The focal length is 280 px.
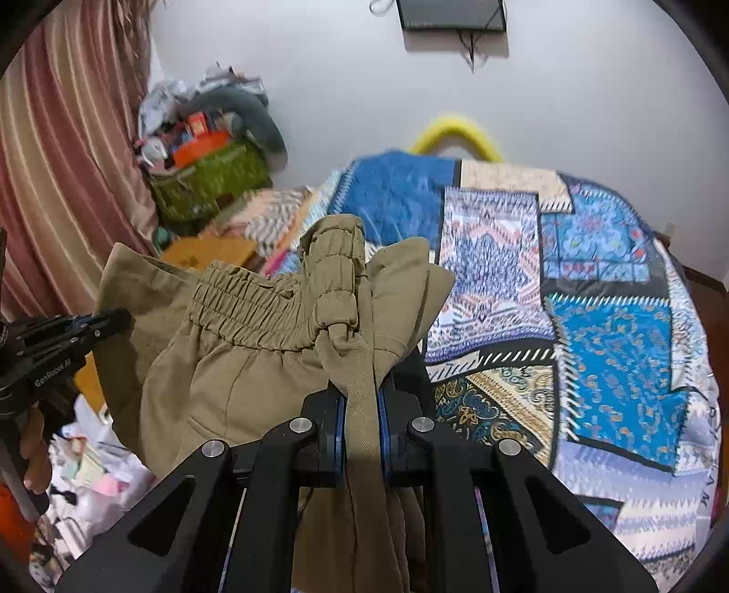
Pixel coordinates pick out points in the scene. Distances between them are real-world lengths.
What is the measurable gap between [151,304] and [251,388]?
0.391ft

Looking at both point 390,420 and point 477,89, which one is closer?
point 390,420

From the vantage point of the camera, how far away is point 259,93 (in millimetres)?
1040

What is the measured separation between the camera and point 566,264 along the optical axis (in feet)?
1.108

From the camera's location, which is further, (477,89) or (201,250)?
(477,89)

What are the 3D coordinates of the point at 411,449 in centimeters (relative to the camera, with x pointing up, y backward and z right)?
(-4.0, -6.9, 1.5)

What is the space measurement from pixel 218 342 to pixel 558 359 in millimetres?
281

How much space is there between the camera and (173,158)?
3.357ft

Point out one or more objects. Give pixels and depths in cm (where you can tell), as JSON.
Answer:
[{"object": "pants", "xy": [237, 364], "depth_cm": 16.4}, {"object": "pink curtain", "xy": [59, 150]}]

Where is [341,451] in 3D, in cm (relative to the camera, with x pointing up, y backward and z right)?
(-4.1, -7.0, -0.4)

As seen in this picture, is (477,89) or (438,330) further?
(477,89)

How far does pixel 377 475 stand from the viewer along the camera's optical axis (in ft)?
0.226

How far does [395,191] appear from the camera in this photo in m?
0.464

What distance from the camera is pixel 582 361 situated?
0.194 m

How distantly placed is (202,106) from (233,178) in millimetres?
436

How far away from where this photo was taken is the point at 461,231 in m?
0.413

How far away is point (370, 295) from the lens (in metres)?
0.122

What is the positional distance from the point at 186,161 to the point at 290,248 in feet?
3.340
